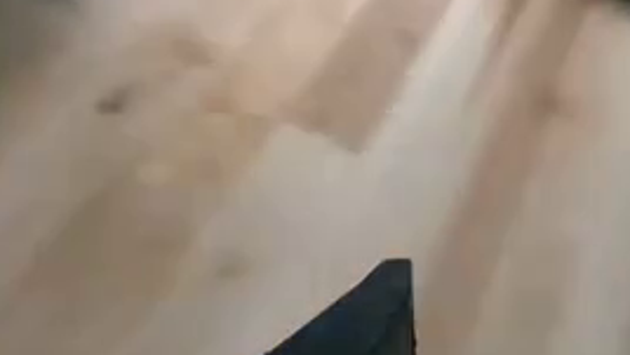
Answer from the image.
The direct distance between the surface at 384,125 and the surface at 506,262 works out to 10 centimetres.
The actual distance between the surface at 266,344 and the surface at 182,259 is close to 5 centimetres.
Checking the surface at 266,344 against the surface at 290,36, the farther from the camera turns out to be the surface at 290,36.
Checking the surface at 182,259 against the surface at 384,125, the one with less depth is the surface at 182,259.
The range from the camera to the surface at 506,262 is 39 centimetres.
